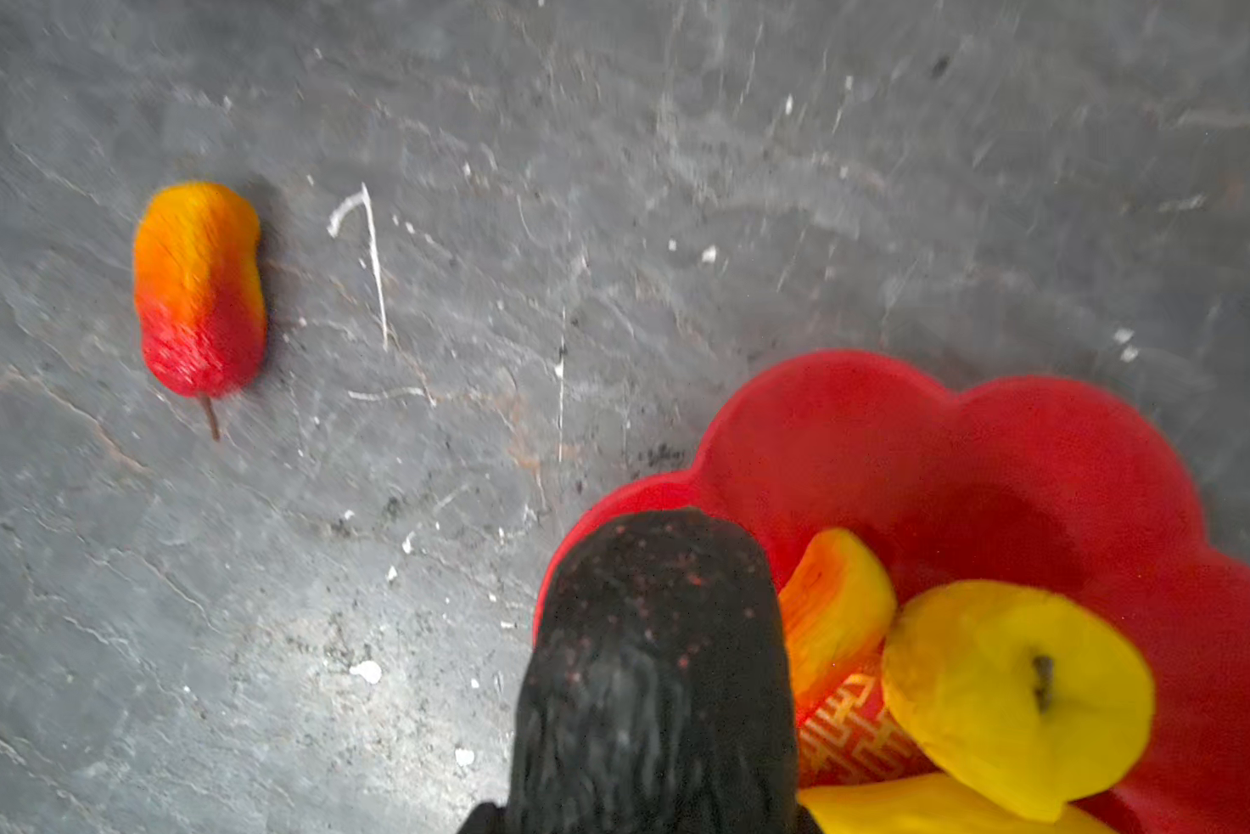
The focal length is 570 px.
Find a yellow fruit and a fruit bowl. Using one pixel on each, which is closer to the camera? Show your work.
Yellow fruit: pixel (1016, 685), depth ~ 16.5 cm
Fruit bowl: pixel (1016, 480), depth ~ 19.6 cm
Depths: 16.5 < 19.6
Closer: yellow fruit
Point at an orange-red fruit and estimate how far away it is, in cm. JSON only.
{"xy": [201, 307], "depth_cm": 22.0}
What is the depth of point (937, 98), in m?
0.243
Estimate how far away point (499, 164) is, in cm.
25.0
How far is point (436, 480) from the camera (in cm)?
24.2
